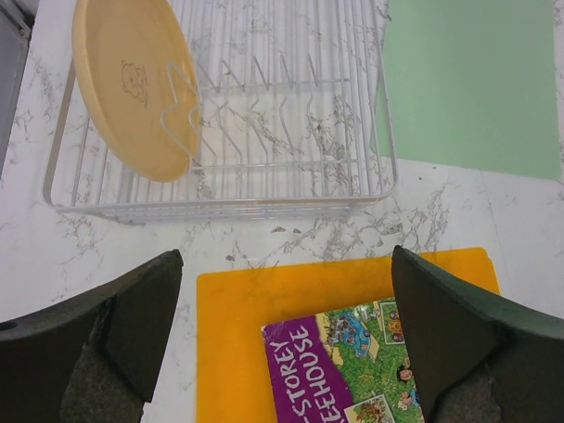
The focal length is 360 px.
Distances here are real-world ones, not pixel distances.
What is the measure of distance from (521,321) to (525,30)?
0.55 metres

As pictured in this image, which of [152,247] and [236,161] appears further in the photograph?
[236,161]

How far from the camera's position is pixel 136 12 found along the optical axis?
357 mm

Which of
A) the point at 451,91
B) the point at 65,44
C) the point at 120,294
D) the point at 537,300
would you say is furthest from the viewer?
the point at 65,44

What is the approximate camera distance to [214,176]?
435mm

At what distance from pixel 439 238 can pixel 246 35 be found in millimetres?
369

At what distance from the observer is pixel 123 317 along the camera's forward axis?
9.9 cm

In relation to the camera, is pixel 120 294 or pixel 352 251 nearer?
pixel 120 294

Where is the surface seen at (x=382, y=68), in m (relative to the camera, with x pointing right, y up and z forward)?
(0.129, 0.184, 0.463)

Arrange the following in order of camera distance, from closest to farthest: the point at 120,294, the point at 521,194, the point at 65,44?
the point at 120,294
the point at 521,194
the point at 65,44

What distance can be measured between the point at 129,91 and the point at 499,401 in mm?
371

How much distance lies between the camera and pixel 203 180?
436 mm

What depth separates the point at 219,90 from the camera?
475 mm

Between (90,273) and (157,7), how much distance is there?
0.966 feet

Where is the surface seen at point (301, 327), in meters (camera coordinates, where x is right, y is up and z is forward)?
(0.019, -0.110, 0.343)

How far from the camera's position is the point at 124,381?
9.9 centimetres

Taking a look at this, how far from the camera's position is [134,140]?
1.105 feet

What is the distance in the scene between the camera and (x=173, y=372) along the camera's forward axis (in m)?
0.36

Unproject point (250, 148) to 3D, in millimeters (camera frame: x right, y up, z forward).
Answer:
(-38, 76, 445)

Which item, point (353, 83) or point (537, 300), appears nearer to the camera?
point (537, 300)

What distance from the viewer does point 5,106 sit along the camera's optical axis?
53.0 centimetres

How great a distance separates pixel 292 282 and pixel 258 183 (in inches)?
4.83

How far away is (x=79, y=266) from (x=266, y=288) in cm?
21.4
